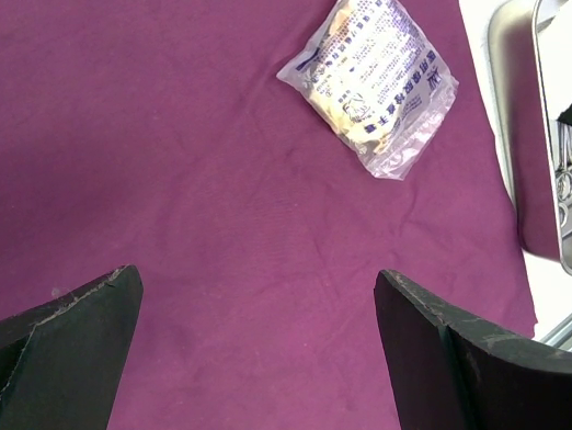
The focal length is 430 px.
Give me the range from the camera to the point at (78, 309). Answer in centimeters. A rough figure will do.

10

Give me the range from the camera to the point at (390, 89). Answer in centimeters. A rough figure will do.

28

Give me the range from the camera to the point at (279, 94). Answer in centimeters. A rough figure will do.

27

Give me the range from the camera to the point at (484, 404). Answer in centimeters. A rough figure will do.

7

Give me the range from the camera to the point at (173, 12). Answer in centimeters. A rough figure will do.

24

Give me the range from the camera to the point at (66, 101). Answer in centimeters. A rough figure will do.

22

